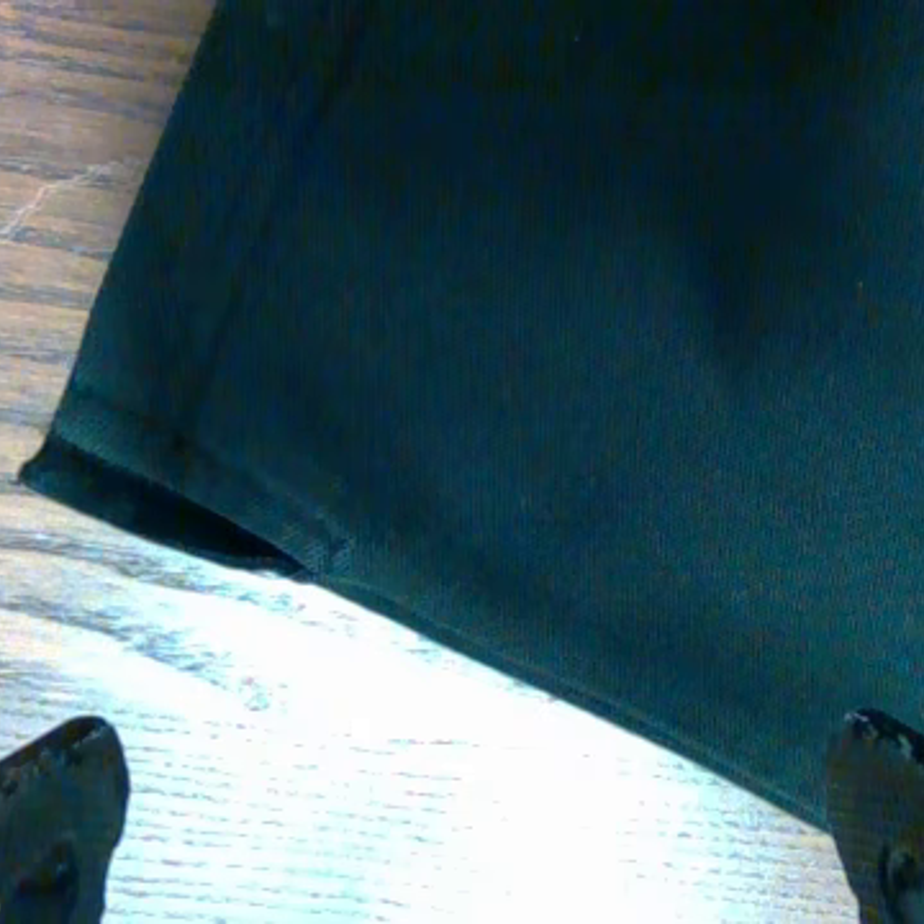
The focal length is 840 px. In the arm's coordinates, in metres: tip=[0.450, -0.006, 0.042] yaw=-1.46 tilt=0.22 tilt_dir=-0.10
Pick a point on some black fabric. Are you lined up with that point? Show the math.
Black fabric: pixel (704, 332)
Where the gripper would land: (458, 588)
Offset right in the picture ≈ 0.040 m
Offset up in the picture ≈ 0.045 m
Picture right, in the arm's axes = (cos(yaw), sin(yaw)) = (cos(-1.46), sin(-1.46)) = (0.111, -0.994)
Picture up, in the arm's axes = (-sin(yaw), cos(yaw)) = (0.994, 0.111)
Move = offset right · picture right + offset up · picture up = 0.040 · (0.111, -0.994) + 0.045 · (0.994, 0.111) = (0.049, -0.035) m
Goal = tip + move = (0.450, -0.006) + (0.049, -0.035) = (0.499, -0.041) m
Length of the move = √(0.049² + (-0.035)²) = 0.060 m
Lined up (within 0.02 m)? 0.060 ≥ 0.02, so no
